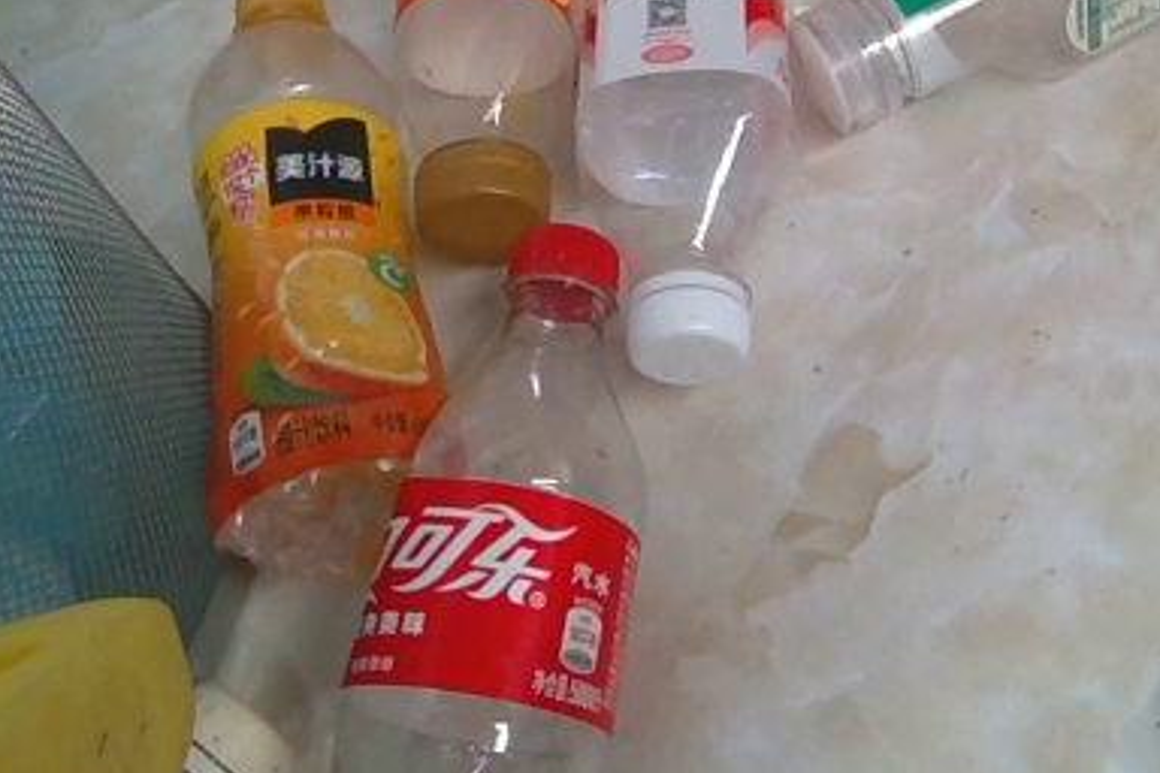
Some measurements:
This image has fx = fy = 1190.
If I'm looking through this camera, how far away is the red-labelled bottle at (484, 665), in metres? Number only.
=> 0.24
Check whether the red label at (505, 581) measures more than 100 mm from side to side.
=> No.
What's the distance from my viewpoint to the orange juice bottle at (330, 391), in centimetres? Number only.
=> 29
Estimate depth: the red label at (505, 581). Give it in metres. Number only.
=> 0.25
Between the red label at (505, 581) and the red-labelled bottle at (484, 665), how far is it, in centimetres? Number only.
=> 2
